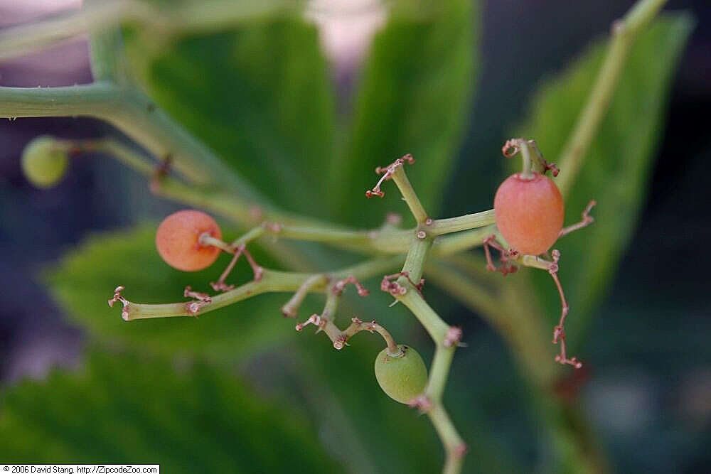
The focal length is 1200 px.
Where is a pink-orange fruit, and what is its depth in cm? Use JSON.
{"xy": [529, 212], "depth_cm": 12.1}
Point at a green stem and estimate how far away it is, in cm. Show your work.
Pixel: (260, 288)
Endpoints: (124, 318), (401, 260)
Size in the image = sqrt((401 - 124)^2 + (318 - 260)^2) = 283 px
Physical size: about 3.3 cm
Distance from the camera = focal length * physical size / size in the image = 1200 * 3.3 / 283 = 14.0 cm
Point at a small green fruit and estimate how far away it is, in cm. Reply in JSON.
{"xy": [401, 374], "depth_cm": 12.2}
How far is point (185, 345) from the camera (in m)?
0.206
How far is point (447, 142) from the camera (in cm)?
20.3
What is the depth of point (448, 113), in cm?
20.3
